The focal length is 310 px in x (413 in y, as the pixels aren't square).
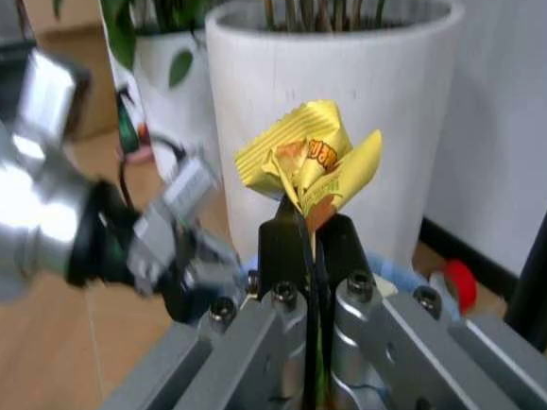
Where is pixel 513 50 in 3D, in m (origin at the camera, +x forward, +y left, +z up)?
(0.610, -0.473, 0.228)

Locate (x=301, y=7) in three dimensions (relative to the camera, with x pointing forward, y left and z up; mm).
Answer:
(459, -42, 221)

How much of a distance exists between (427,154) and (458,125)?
1.209 ft

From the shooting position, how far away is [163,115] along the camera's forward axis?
1051 mm

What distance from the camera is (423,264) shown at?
0.82 meters

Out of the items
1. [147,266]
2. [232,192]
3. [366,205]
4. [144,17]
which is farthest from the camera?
[144,17]

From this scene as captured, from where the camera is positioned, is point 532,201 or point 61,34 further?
point 61,34

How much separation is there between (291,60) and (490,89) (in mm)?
517

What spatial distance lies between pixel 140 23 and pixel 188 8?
0.20 meters

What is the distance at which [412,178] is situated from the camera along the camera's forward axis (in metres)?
0.43

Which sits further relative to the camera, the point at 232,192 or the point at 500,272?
the point at 500,272

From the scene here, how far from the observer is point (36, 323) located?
80.5 cm

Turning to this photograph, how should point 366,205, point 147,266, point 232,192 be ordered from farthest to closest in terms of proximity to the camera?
point 232,192 → point 366,205 → point 147,266

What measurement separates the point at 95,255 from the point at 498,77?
29.77 inches

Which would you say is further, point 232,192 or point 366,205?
point 232,192

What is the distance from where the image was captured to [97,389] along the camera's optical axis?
2.189 feet

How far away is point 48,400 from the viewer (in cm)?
65.7

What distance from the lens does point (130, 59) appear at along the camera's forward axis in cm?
85.4

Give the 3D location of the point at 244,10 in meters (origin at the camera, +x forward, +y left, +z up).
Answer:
(0.598, 0.057, 0.283)

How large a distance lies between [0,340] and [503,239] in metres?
1.25

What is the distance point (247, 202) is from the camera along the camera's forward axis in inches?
20.43

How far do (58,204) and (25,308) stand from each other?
0.85 metres

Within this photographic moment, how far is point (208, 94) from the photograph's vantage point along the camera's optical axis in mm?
1031
